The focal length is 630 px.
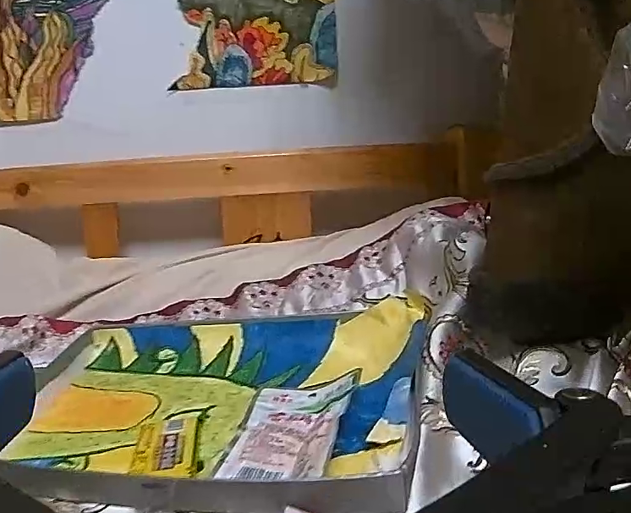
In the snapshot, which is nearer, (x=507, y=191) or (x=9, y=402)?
(x=9, y=402)

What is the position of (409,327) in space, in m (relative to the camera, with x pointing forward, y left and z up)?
(0.576, -0.087, -0.065)

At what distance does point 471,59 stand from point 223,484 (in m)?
0.71

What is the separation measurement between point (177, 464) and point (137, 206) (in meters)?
0.47

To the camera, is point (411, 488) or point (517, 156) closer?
point (411, 488)

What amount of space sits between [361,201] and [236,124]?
20.6cm

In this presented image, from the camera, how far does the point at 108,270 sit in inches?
30.38

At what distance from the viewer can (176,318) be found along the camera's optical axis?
0.70m

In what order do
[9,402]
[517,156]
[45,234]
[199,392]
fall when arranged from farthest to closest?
[45,234], [199,392], [517,156], [9,402]

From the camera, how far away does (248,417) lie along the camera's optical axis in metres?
0.52

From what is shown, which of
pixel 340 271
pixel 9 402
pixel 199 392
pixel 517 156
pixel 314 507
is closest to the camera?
pixel 9 402

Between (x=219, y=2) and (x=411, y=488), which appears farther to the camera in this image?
(x=219, y=2)

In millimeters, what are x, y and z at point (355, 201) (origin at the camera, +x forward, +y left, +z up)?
(860, -55, 75)

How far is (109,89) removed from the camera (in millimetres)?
841

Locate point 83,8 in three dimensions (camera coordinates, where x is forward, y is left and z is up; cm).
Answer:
(80.5, 32.5, 35.0)

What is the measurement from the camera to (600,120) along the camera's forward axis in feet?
1.12

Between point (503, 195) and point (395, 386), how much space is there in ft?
0.57

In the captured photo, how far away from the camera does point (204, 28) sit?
2.737ft

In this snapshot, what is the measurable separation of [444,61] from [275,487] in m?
0.68

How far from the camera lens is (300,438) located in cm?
47.5

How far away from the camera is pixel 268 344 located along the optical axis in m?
0.62

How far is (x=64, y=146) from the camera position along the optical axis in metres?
0.85

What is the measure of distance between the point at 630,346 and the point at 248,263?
46.3cm
